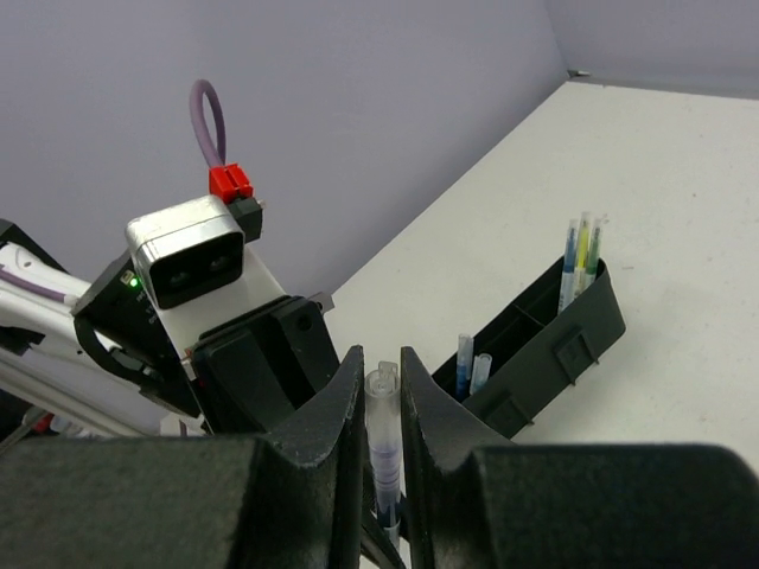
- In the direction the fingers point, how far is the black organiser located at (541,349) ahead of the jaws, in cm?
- ~15.4cm
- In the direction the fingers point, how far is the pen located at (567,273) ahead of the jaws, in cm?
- ~22.7cm
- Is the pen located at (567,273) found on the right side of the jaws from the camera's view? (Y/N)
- Y
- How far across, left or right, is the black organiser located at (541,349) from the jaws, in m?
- Right by 0.142m
